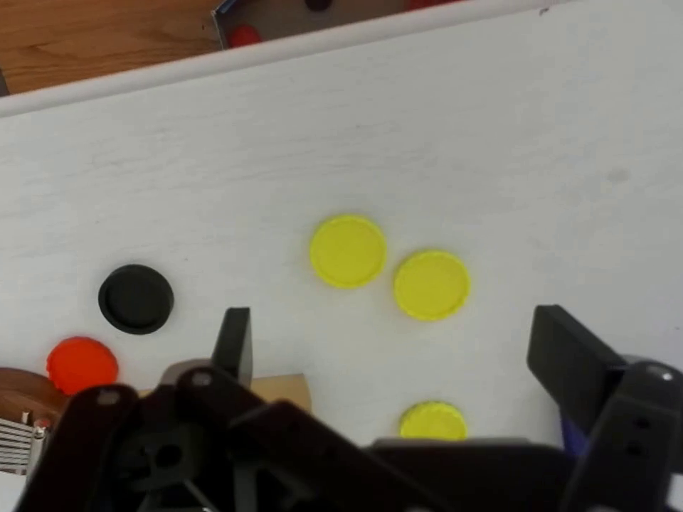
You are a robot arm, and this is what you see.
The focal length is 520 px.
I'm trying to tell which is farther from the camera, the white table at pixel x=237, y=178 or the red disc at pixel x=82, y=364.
The red disc is further away.

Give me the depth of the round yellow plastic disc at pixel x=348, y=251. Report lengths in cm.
That's 21.3 cm.

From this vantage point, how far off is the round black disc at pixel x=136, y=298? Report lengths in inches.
The camera is 9.0 in from the round black disc at pixel x=136, y=298.

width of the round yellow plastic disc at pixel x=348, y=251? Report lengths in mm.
32 mm

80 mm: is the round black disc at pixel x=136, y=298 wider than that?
No

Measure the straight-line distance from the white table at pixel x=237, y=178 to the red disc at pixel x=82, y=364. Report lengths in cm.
About 11.6 cm, straight-line.

